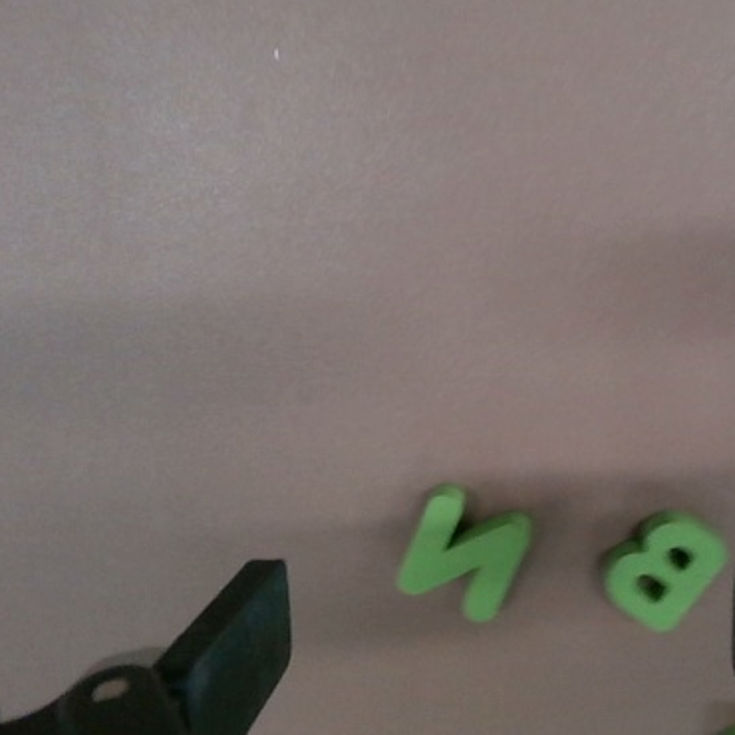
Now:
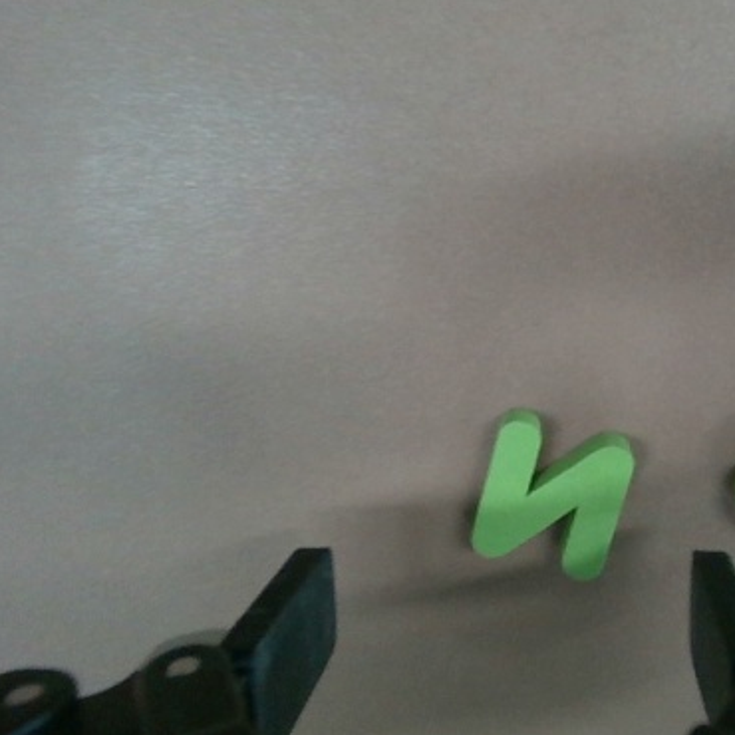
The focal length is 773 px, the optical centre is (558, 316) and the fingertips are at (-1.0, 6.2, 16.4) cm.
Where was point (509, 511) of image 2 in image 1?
[429, 559]
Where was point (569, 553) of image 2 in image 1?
[469, 600]
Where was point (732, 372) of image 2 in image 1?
[613, 480]
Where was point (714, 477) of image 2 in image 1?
[587, 559]
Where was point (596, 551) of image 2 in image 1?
[490, 603]
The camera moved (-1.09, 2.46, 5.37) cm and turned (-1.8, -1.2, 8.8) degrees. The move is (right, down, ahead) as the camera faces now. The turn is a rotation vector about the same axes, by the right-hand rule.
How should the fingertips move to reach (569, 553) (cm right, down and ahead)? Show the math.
Same point in image 1: (469, 600)
Lens distortion: small
With the camera's turn undone = (469, 600) rotated by (1.8, 1.2, -8.8) degrees = (528, 581)
Shift in x = 528 - 569 = -41 px
Pixels from centre = 528 - 558 = -30 px
Depth = (focal length * move right - pixels from centre * move ahead) / shift = (773 * (-1.09) - (-30) * 5.37) / (-41) = (-842.57 - (-161.1)) / (-41) = -681.47 / (-41) = 16.6 cm
Right of the camera = (x - centre x) * depth / focal length = (569 - 558) * 16.6 / 773 = 0.2 cm
Down from the camera = (y - centre y) * depth / focal length = (553 - 316) * 16.6 / 773 = 5.1 cm
From the fingertips = (right, down, depth) - fingertips = (0.2, 5.1, 16.6) - (-1.0, 6.2, 16.4) = (1.2, -1.1, 0.2) cm
Between the fingers? maybe
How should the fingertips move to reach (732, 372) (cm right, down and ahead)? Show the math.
Same point in image 1: (613, 480)
Lens distortion: small
With the camera's turn undone = (613, 480) rotated by (1.8, 1.2, -8.8) degrees = (651, 444)
Shift in x = 651 - 732 = -81 px
Pixels from centre = 651 - 558 = 93 px
Depth = (focal length * move right - pixels from centre * move ahead) / shift = (773 * (-1.09) - 93 * 5.37) / (-81) = (-842.57 - 499.41) / (-81) = -1341.98 / (-81) = 16.6 cm
Right of the camera = (x - centre x) * depth / focal length = (732 - 558) * 16.6 / 773 = 3.7 cm
Down from the camera = (y - centre y) * depth / focal length = (372 - 316) * 16.6 / 773 = 1.2 cm
From the fingertips = (right, down, depth) - fingertips = (3.7, 1.2, 16.6) - (-1.0, 6.2, 16.4) = (4.7, -5.0, 0.2) cm
Between the fingers? no
